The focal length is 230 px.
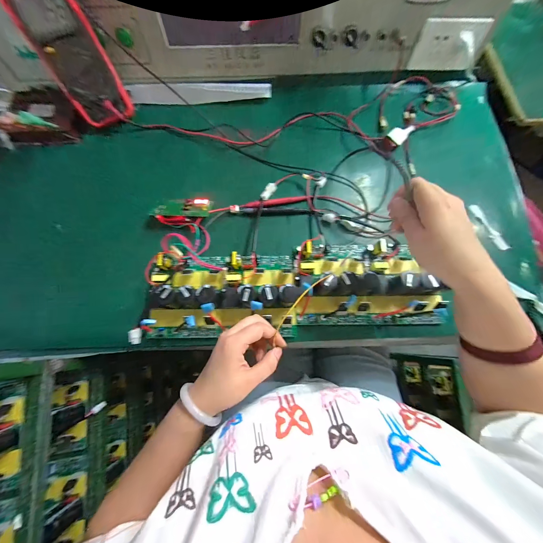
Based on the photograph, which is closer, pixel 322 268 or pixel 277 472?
pixel 277 472

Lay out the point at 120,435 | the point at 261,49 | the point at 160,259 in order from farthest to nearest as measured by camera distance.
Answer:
1. the point at 120,435
2. the point at 261,49
3. the point at 160,259

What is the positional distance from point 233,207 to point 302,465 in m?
0.384

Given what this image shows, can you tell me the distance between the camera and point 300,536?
17.2 cm

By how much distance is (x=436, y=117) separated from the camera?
47.3cm

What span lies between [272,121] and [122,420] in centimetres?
77.2

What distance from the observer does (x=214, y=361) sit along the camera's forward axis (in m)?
0.276

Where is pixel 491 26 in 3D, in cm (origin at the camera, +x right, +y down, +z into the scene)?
(37.8, -42.2, 40.3)

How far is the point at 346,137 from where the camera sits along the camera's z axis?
47.3 centimetres

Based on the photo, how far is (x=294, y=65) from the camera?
466mm

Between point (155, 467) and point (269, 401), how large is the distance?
5.75 inches

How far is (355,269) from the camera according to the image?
1.341ft

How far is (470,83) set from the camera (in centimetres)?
49.8

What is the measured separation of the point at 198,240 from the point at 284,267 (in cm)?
15.6

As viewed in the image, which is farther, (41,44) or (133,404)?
(133,404)

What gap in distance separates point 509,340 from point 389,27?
0.555 m

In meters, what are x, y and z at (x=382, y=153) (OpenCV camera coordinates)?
(0.217, -0.232, 0.460)

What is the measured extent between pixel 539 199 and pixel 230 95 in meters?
1.345

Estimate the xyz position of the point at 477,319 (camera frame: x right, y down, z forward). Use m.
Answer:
(0.216, 0.050, 0.246)

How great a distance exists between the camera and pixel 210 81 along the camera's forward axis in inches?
19.46

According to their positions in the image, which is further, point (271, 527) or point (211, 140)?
point (211, 140)

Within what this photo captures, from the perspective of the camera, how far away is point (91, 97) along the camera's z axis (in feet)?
1.483

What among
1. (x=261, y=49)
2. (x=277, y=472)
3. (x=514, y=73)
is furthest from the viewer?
(x=514, y=73)
